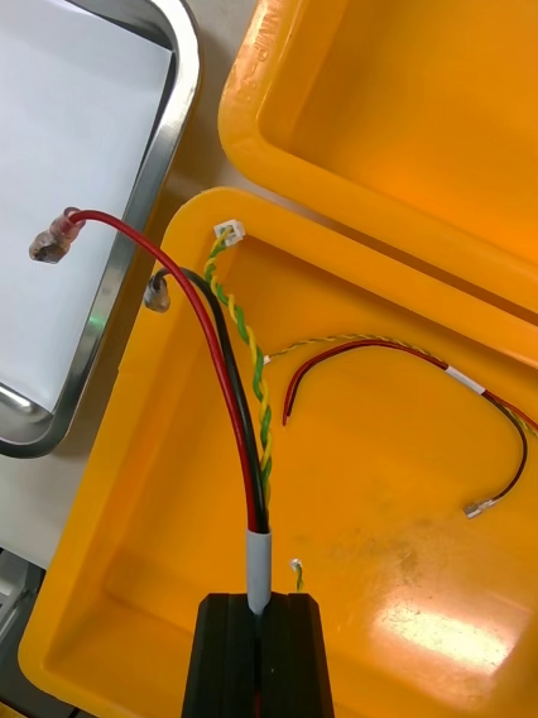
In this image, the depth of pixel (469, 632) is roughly 12.2 inches.
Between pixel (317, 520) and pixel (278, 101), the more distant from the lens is pixel (317, 520).
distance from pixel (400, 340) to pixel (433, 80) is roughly 4.9 inches
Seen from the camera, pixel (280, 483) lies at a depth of 11.8 inches.
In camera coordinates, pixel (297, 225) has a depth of 7.7 inches.
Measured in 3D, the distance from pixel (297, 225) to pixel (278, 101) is 2.1 inches.
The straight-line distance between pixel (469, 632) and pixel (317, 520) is 4.8 inches.
